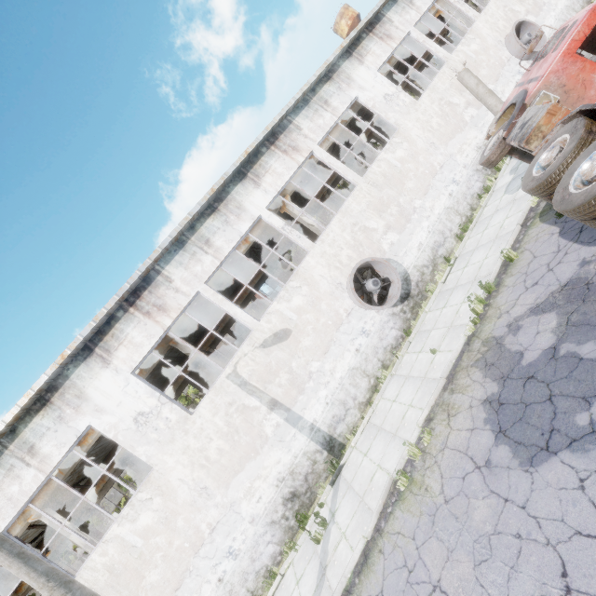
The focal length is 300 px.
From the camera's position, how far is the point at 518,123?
6883 millimetres

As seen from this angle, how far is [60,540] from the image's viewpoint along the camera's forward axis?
21375 mm

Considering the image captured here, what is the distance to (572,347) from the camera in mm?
5730

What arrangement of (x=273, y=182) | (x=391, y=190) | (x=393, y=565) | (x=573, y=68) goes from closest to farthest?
(x=393, y=565), (x=573, y=68), (x=273, y=182), (x=391, y=190)

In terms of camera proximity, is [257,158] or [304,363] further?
[257,158]

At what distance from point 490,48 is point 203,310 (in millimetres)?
25095

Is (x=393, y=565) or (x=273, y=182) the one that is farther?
(x=273, y=182)

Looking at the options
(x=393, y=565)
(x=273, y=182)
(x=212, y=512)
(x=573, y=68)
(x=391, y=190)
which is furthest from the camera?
(x=391, y=190)

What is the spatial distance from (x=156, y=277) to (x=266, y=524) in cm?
968

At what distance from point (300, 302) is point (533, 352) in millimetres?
7614

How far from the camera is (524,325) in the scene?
7.15 metres

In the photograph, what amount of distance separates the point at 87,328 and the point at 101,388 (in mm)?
2141

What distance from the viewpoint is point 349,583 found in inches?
274

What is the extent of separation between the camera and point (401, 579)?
19.2ft

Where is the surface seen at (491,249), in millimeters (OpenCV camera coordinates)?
(7052, -1784, 10875)

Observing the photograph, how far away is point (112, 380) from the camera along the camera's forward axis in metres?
10.4

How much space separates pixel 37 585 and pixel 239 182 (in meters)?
12.7

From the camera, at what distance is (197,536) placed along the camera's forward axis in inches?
390

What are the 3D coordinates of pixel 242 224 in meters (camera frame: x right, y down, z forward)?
(-2.30, -3.03, 12.34)

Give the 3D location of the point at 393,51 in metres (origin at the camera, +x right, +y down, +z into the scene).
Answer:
(5.09, -13.13, 15.88)

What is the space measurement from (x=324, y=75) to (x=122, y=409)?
55.8 feet

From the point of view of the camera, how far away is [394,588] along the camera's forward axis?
588 centimetres

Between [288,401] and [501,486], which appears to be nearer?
[501,486]
